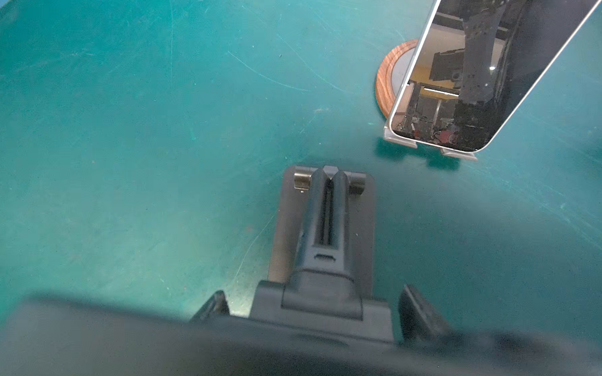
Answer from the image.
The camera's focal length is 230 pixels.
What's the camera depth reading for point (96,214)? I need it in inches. ~7.1in
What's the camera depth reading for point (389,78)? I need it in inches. ~6.8in
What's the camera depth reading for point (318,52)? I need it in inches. ~8.4in
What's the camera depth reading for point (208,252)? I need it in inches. ~6.7in
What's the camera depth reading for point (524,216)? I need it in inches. ~6.6in
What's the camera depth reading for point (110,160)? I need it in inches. ~7.5in
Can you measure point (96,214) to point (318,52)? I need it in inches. ~8.9in
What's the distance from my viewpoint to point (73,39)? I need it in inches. ~8.8in
